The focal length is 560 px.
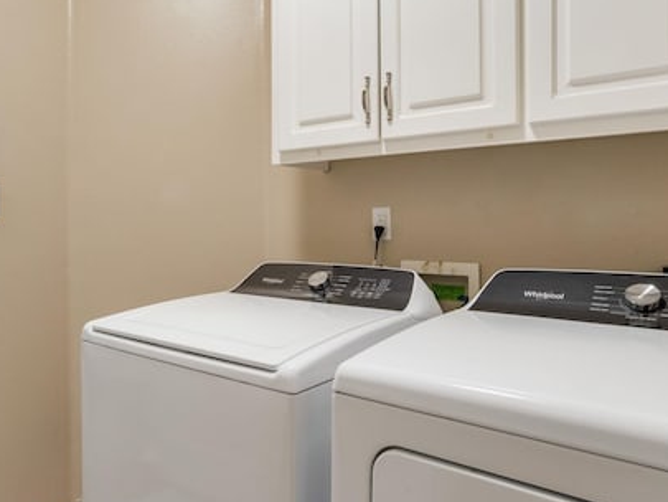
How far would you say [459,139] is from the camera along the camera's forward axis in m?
1.40

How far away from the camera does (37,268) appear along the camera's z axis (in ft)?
6.42

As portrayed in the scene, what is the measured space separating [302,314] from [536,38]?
802 millimetres

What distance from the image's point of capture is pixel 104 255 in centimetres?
207

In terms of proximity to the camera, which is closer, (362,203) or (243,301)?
(243,301)

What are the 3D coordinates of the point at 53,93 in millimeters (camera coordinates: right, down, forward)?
(-1054, -593, 1990)

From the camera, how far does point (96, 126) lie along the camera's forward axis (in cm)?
205

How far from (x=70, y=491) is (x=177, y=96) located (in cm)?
158

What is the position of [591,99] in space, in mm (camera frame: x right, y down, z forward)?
(517, -309, 1205)

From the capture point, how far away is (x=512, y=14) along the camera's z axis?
127 centimetres

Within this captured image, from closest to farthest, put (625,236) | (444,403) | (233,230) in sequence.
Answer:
(444,403) → (625,236) → (233,230)

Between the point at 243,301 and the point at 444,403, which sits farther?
the point at 243,301

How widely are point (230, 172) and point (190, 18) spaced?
598mm

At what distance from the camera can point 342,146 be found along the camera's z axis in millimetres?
1566

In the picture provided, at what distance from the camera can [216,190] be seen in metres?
2.08

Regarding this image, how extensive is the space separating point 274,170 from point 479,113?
0.95m

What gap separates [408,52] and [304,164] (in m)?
0.51

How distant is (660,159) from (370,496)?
3.55 ft

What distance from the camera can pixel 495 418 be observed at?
2.49ft

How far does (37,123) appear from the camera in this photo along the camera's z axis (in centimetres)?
193

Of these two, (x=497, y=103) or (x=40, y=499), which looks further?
(x=40, y=499)

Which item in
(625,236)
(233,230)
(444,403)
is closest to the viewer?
(444,403)

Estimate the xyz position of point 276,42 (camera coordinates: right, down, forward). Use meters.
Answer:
(-0.17, -0.62, 1.64)
